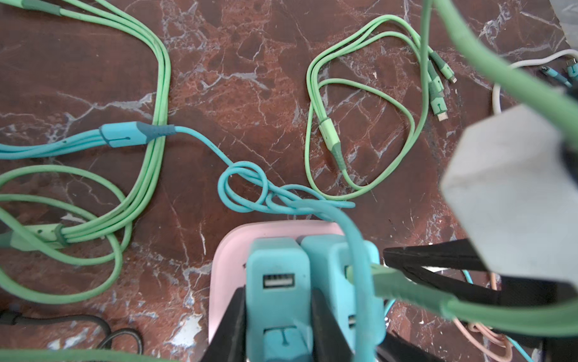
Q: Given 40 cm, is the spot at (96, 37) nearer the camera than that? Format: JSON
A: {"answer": true}
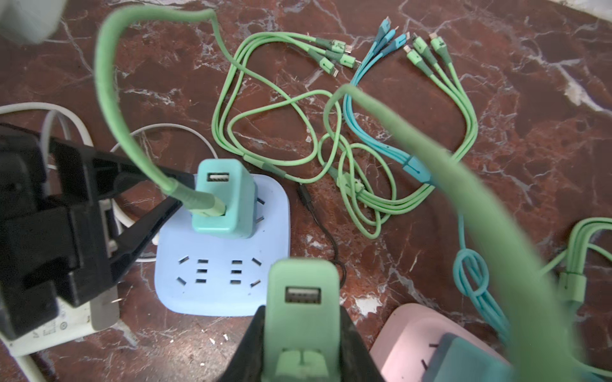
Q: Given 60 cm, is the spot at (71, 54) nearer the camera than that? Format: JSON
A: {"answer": true}
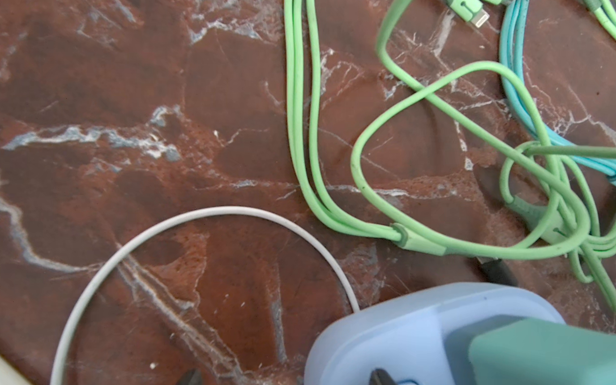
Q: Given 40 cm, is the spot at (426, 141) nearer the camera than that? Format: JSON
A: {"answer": true}
